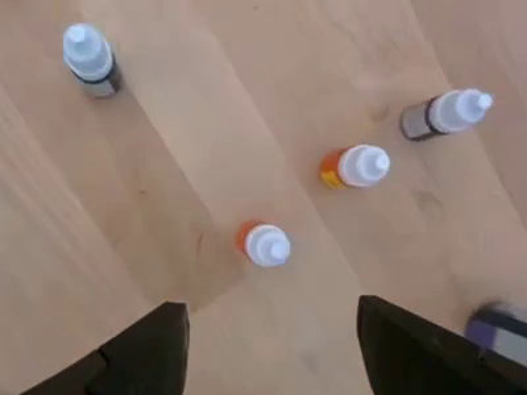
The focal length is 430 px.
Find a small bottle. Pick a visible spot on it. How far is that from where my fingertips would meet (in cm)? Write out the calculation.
Where the fingertips would meet: at (275, 312), depth ~ 10.9 cm
Small bottle: at (444, 116), depth ~ 18.4 cm
Forward = object depth - fingertip depth = 18.4 - 10.9 = 7.5 cm
Right of the fingertips ~ 8.1 cm
Down from the fingertips ~ -7.2 cm
Total distance = sqrt(forward**2 + right**2 + down**2) = sqrt(7.5**2 + 8.1**2 + (-7.2)**2) = 13.2 cm
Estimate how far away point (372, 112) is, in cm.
21.8
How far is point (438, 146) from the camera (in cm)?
22.4
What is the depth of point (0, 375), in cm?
20.4
